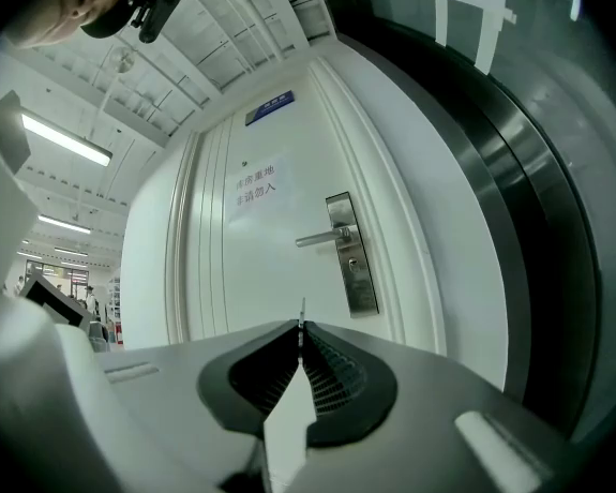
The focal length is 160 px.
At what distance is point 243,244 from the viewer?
548mm

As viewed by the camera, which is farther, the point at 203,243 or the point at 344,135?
the point at 203,243

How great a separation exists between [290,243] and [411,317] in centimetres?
36.4

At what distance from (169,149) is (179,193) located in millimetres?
912

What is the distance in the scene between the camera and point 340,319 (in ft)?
1.276

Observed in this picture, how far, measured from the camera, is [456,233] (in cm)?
28.6

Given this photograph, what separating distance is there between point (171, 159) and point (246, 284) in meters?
1.319

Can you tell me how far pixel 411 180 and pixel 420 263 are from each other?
0.671 ft

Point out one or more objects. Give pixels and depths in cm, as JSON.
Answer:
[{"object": "lock plate", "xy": [350, 255], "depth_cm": 39.5}]

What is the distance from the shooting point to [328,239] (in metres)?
0.377

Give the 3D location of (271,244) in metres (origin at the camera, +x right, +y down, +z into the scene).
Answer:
(-0.115, -0.005, 0.503)

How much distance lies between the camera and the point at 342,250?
0.406 m

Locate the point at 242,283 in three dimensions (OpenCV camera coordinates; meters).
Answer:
(-0.221, 0.126, 0.521)

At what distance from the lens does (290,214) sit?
0.495m

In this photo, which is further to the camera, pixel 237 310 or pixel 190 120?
pixel 190 120

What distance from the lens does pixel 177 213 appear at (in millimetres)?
724

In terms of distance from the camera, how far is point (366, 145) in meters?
0.388
